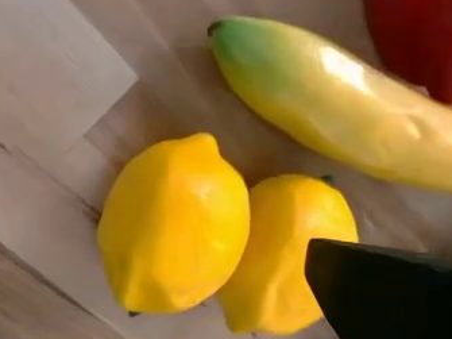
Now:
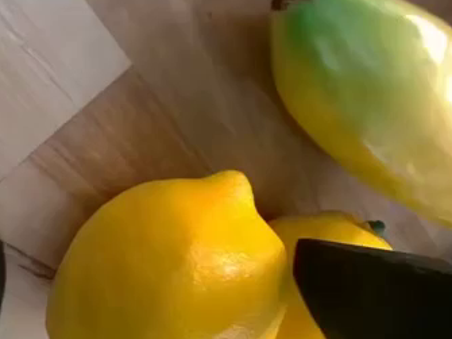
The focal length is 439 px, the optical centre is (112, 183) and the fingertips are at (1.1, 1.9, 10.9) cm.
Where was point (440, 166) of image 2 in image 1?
[334, 117]
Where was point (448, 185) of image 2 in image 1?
[348, 131]
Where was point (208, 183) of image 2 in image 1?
[186, 140]
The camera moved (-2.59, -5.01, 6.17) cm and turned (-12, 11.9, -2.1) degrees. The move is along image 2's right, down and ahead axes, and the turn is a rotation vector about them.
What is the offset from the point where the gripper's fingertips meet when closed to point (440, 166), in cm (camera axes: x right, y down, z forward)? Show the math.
Same point in image 1: (334, 117)
Lens distortion: small
With the camera's turn undone = (334, 117) rotated by (12, -11.9, 2.1) degrees = (241, 34)
Disparity in x = 241 - 440 = -199 px
Pixels from centre = 241 - 112 = 129 px
Depth = (focal length · move right - pixels from centre · move ahead) / disparity = (439 · (-2.59) - 129 · 6.17) / (-199) = (-1137.01 - 795.93) / (-199) = -1932.94 / (-199) = 9.7 cm
Right of the camera = (x - centre x) · depth / focal length = (440 - 112) · 9.7 / 439 = 7.2 cm
Down from the camera = (y - centre y) · depth / focal length = (166 - 183) · 9.7 / 439 = -0.4 cm
From the fingertips = (right, down, depth) - fingertips = (7.2, -0.4, 9.7) - (1.1, 1.9, 10.9) = (6.1, -2.3, -1.2) cm
Is that point where the fingertips would close? no
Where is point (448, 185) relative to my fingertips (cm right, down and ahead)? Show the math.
Same point in image 1: (348, 131)
Lens distortion: small
With the camera's turn undone = (348, 131) rotated by (12, -11.9, 2.1) degrees = (251, 49)
Disparity in x = 251 - 448 = -197 px
Pixels from centre = 251 - 112 = 139 px
Depth = (focal length · move right - pixels from centre · move ahead) / disparity = (439 · (-2.59) - 139 · 6.17) / (-197) = (-1137.01 - 857.63) / (-197) = -1994.64 / (-197) = 10.1 cm
Right of the camera = (x - centre x) · depth / focal length = (448 - 112) · 10.1 / 439 = 7.7 cm
Down from the camera = (y - centre y) · depth / focal length = (185 - 183) · 10.1 / 439 = 0.0 cm
From the fingertips = (right, down, depth) - fingertips = (7.7, 0.0, 10.1) - (1.1, 1.9, 10.9) = (6.6, -1.9, -0.8) cm
Is that point where the fingertips would close? no
